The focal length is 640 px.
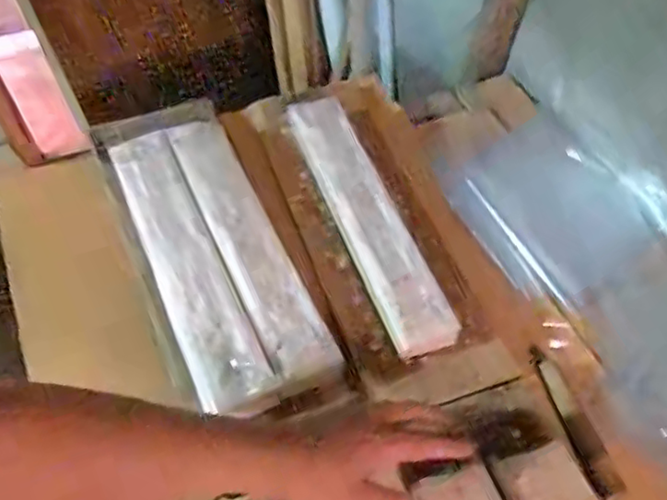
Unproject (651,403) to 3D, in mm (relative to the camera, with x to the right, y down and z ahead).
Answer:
(319, 154, 615)

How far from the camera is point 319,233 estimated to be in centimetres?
75.5

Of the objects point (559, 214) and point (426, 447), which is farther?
point (559, 214)

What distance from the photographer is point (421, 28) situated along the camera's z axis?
128.4cm

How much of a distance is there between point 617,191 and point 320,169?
0.375m

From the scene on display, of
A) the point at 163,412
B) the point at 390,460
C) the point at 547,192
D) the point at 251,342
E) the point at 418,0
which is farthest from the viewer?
the point at 418,0

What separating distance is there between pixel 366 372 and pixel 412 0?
2.844ft

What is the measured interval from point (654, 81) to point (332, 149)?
1.294ft

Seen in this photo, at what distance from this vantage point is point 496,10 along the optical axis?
0.927 m

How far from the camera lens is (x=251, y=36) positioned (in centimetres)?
138.5

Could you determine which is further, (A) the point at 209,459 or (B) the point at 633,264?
(B) the point at 633,264

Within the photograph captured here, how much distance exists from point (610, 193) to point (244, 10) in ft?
2.773

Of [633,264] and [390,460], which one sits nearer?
[390,460]

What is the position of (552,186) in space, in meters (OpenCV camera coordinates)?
(0.290, -0.084, 0.838)

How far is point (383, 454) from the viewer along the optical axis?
0.492 m

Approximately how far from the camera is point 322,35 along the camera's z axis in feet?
4.999

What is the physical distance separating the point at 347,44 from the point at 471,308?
0.915m

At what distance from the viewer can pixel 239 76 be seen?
1505 millimetres

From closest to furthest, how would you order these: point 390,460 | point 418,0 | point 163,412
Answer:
point 163,412 → point 390,460 → point 418,0

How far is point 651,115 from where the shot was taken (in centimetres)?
76.2

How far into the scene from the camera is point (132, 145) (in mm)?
770

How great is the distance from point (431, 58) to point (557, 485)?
0.998 m

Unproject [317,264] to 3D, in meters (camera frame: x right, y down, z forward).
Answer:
(-0.018, 0.017, 0.740)
